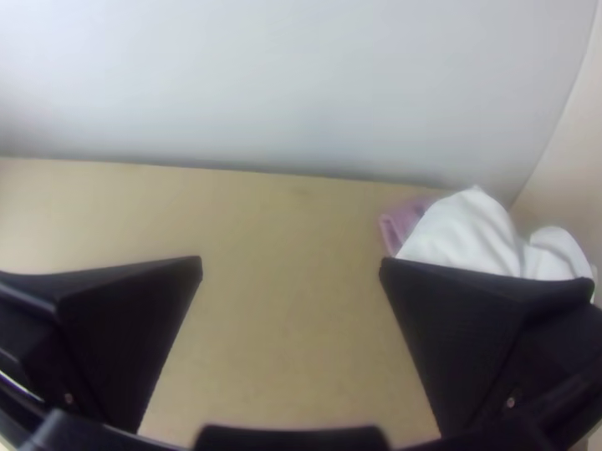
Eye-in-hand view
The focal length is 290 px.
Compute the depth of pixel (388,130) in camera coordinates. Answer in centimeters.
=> 51.7 centimetres
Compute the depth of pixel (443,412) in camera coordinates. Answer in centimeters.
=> 6.6 centimetres
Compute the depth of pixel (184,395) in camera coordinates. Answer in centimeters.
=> 24.1 centimetres
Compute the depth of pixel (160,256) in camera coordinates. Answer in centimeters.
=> 34.5 centimetres
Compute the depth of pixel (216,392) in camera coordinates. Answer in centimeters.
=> 24.9 centimetres
